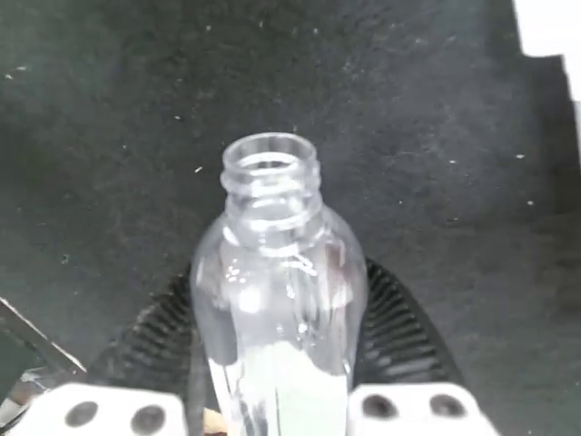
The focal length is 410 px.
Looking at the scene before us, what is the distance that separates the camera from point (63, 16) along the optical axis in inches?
4.91

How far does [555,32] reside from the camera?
103 millimetres

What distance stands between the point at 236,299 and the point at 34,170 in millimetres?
106

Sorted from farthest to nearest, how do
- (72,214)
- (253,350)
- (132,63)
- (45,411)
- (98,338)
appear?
(98,338), (72,214), (132,63), (253,350), (45,411)

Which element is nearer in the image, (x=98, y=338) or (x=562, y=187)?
(x=562, y=187)

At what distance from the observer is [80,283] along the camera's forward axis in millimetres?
189

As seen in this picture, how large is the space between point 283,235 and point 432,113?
0.067m

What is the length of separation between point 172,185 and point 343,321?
8.4 cm

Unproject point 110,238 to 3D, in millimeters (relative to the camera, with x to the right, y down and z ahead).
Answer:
(-73, 10, 172)

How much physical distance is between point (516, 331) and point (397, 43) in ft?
0.454

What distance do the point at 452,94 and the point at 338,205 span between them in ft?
0.176

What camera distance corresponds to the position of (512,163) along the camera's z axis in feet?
0.460

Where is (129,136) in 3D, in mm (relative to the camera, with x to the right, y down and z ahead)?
(-55, -27, 145)

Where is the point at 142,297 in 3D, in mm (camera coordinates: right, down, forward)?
(-66, 38, 191)

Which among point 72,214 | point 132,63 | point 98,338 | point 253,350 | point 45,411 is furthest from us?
point 98,338

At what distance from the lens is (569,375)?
0.198 m

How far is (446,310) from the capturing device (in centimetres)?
18.0

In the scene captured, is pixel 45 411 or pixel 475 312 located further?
pixel 475 312

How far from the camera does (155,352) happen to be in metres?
0.091

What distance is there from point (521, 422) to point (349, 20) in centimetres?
22.6

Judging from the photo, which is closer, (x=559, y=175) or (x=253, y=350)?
(x=253, y=350)

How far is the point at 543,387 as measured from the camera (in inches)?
8.04

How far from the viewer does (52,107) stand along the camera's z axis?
14.2 cm
